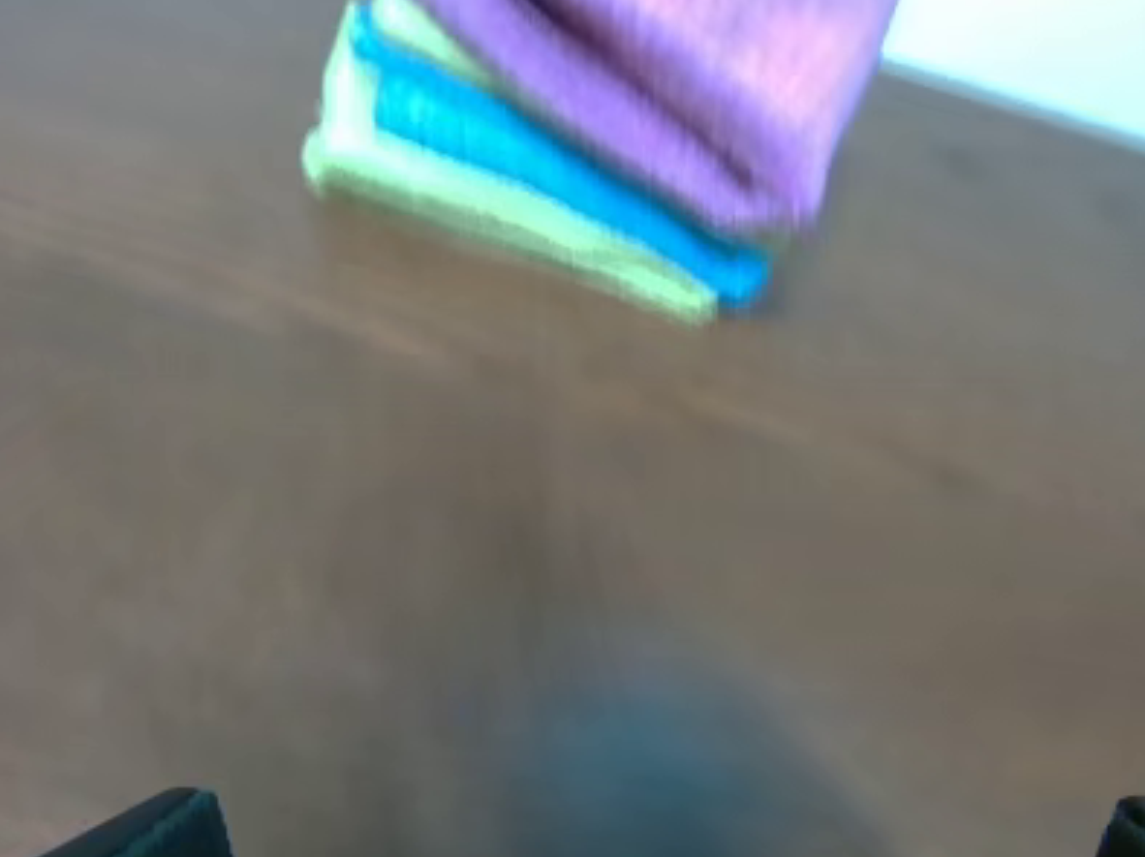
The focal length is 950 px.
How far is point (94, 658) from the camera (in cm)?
21.8
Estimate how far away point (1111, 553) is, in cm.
33.0
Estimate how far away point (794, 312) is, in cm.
37.3
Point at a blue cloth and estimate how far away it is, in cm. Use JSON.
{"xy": [434, 111], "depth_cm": 31.1}
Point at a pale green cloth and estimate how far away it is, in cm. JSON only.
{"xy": [364, 161], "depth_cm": 31.9}
